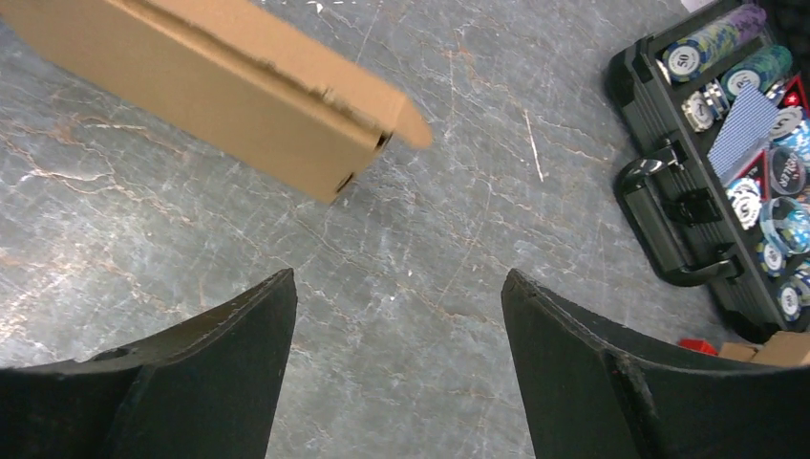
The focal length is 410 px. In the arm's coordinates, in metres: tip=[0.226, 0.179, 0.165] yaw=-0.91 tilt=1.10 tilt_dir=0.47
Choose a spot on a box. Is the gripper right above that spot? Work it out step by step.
Box: at (785, 349)
Where the gripper would land: (322, 290)
Error right in the picture ≈ 0.392 m
Error up in the picture ≈ -0.046 m
Picture right, in the arm's axes = (cos(yaw), sin(yaw)) = (cos(-0.91), sin(-0.91)) = (0.614, -0.790)
Picture up, in the arm's axes = (-sin(yaw), cos(yaw)) = (0.790, 0.614)
Move = error right × picture right + error up × picture up = 0.392 × (0.614, -0.790) + (-0.046) × (0.790, 0.614) = (0.204, -0.338) m
Target = tip + move = (0.226, 0.179) + (0.204, -0.338) = (0.430, -0.159) m
Length of the move = √(0.204² + (-0.338)²) = 0.395 m
Lined up (within 0.02 m)? 0.395 ≥ 0.02, so no
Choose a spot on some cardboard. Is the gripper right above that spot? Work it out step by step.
Cardboard: at (299, 128)
Where the gripper would land: (322, 290)
Error right in the picture ≈ -0.032 m
Error up in the picture ≈ 0.078 m
Picture right, in the arm's axes = (cos(yaw), sin(yaw)) = (cos(-0.91), sin(-0.91)) = (0.614, -0.790)
Picture up, in the arm's axes = (-sin(yaw), cos(yaw)) = (0.790, 0.614)
Move = error right × picture right + error up × picture up = -0.032 × (0.614, -0.790) + 0.078 × (0.790, 0.614) = (0.042, 0.073) m
Target = tip + move = (0.226, 0.179) + (0.042, 0.073) = (0.268, 0.252) m
Length of the move = √(0.042² + 0.073²) = 0.084 m
Lined up (within 0.02 m)? 0.084 ≥ 0.02, so no
